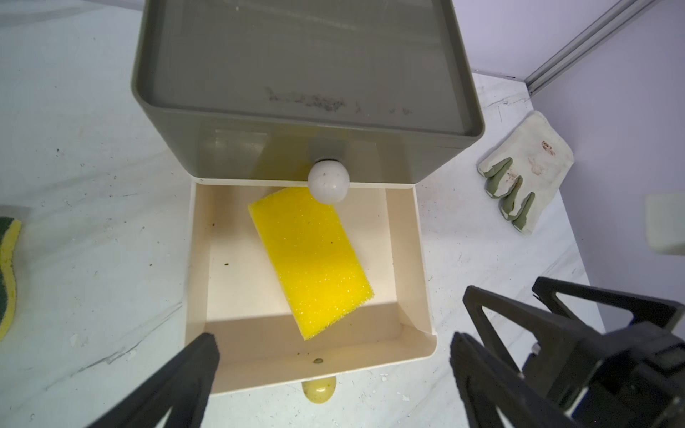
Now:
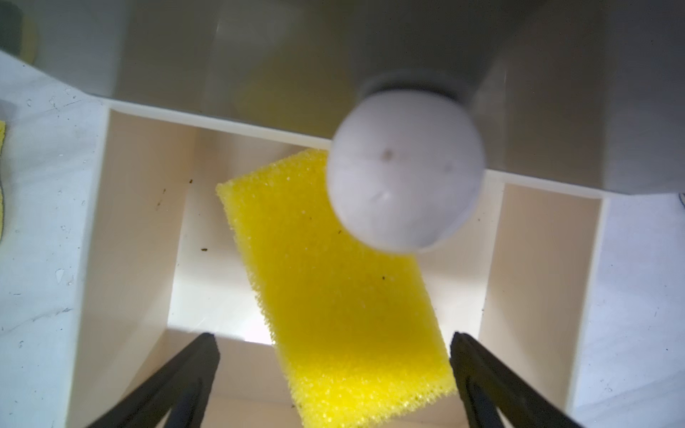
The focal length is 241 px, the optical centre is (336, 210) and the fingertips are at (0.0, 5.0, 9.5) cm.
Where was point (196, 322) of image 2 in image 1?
[227, 313]
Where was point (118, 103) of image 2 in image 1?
[202, 179]
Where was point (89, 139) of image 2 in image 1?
[100, 223]
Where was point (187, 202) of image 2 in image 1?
[211, 238]
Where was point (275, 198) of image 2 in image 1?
[276, 208]
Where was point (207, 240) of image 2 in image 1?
[227, 258]
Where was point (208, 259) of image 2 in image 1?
[229, 269]
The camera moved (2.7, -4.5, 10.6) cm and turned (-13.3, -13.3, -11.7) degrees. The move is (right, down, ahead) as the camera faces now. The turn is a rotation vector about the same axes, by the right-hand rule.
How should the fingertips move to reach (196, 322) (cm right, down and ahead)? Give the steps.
In image 1: (227, 313)
Lens distortion: small
With the camera's turn undone = (227, 313) rotated by (13.3, 13.3, 11.7) degrees = (282, 231)
Parallax in y = 231 − 322 = -91 px
Pixels from centre = 231 − 210 = 21 px
Depth = (focal length × move down − pixels from centre × move ahead) ÷ parallax = (241 × (-4.5) − 21 × 10.6) ÷ (-91) = (-1084.5 − 222.6) ÷ (-91) = -1307.1 ÷ (-91) = 14.4 cm
Right of the camera ≈ -8.5 cm
Down from the camera ≈ 6.2 cm
From the fingertips = (right, down, depth) − fingertips = (-8.5, 6.2, 14.4) − (0.0, 5.0, 9.5) = (-8.5, 1.2, 4.9) cm
Would the fingertips close on that exact spot? no
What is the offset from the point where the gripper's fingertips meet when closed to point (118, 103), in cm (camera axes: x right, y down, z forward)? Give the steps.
In image 1: (202, 179)
Lens distortion: small
With the camera's turn undone = (202, 179) rotated by (13.3, 13.3, 11.7) degrees = (276, 104)
Parallax in x = 276 − 118 = 158 px
Pixels from centre = 276 − 336 = -60 px
Depth = (focal length × move right − pixels from centre × move ahead) ÷ parallax = (241 × 2.7 − (-60) × 10.6) ÷ 158 = (650.7 − (-636)) ÷ 158 = 1286.7 ÷ 158 = 8.1 cm
Right of the camera ≈ -7.3 cm
Down from the camera ≈ -3.4 cm
From the fingertips = (right, down, depth) − fingertips = (-7.3, -3.4, 8.1) − (0.0, 5.0, 9.5) = (-7.3, -8.4, -1.4) cm
Would the fingertips close on that exact spot? no
